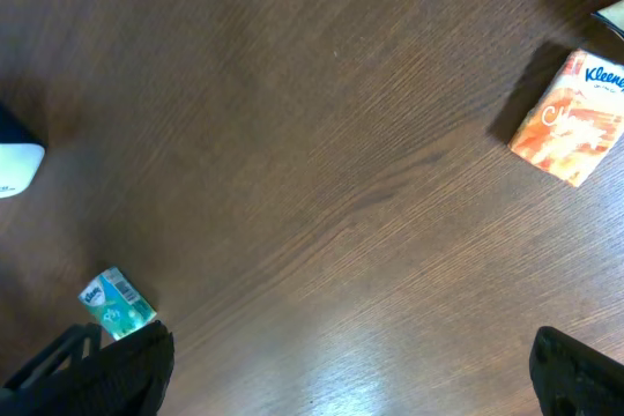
Relative to the barcode, does the orange barcoded pack belong to the foreground or the background of the shot?
A) the foreground
B) the background
-> A
Cropping in from just one edge, from which edge, bottom or top, would the barcode survive longer than the orange barcoded pack?
A) bottom
B) top
-> B
In a per-half count of items, which half's total, right or left, does the orange barcoded pack add to?
A) left
B) right
-> B
If the gripper traveled in a straight line from the camera to each object, which trip would be shorter, the orange barcoded pack or the barcode?
A) the orange barcoded pack
B) the barcode
-> A
When the orange barcoded pack is dragged toward the photo's centre, which side of it leads, right or left?
A) right
B) left
-> B
Scanning this photo from bottom to top, which do you reach first, the orange barcoded pack or the barcode?
A) the barcode
B) the orange barcoded pack
-> A
